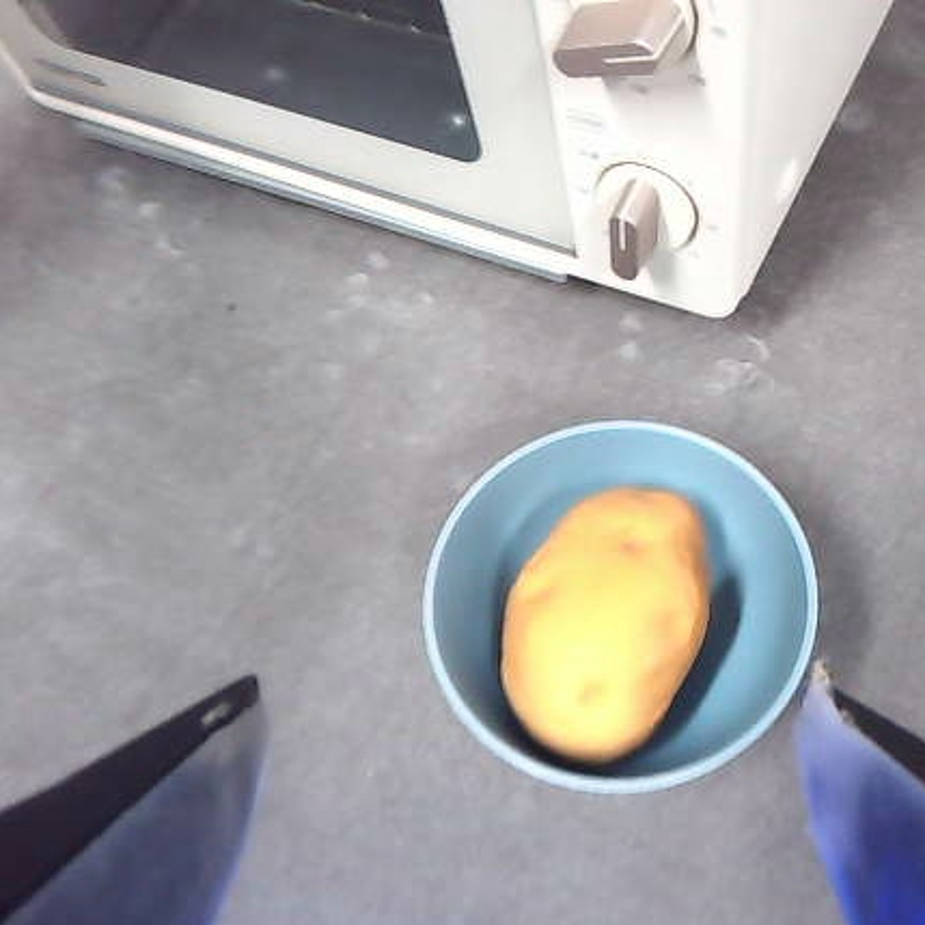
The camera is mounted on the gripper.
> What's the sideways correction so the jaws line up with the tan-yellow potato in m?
right by 0.023
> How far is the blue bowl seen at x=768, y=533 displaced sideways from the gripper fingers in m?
right by 0.077
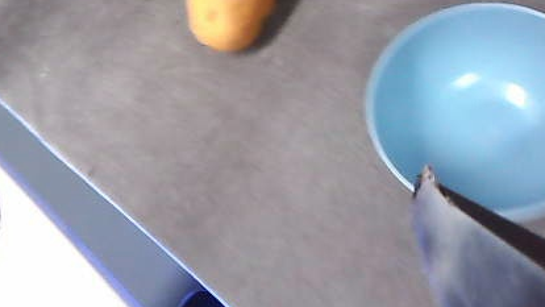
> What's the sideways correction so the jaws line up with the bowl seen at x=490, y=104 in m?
right by 0.175
